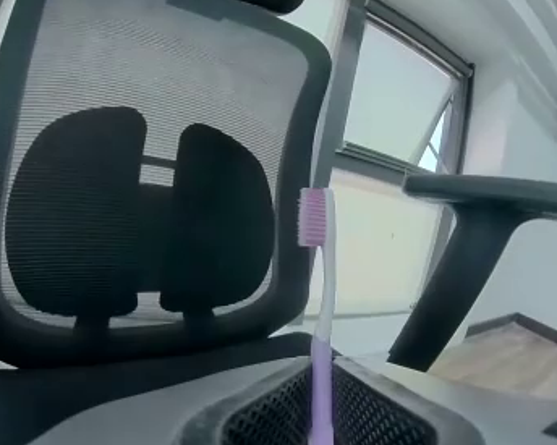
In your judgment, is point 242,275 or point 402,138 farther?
point 402,138

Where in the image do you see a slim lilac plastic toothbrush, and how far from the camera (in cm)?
(319, 369), 9.7 cm

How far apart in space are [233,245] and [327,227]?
224 mm

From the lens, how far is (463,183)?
0.637 feet

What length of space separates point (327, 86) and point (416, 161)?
3.718ft

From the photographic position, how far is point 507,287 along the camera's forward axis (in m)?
1.246

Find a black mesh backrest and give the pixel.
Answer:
(157, 101)

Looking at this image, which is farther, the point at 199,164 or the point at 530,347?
the point at 530,347

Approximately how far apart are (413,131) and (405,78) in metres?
0.313

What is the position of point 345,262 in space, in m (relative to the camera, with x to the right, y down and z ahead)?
(0.325, 0.198, 1.145)

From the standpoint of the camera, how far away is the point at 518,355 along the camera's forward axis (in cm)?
101.1

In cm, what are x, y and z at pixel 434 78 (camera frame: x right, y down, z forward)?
(93.0, -92.2, 121.1)

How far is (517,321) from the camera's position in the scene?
1.394 meters

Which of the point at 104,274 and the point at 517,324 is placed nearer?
the point at 104,274

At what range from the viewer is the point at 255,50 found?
37.9 centimetres

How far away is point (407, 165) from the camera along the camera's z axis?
114.5 cm

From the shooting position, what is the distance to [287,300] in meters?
0.388

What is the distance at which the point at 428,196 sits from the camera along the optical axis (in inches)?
9.17

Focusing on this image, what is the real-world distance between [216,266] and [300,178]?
0.603 feet
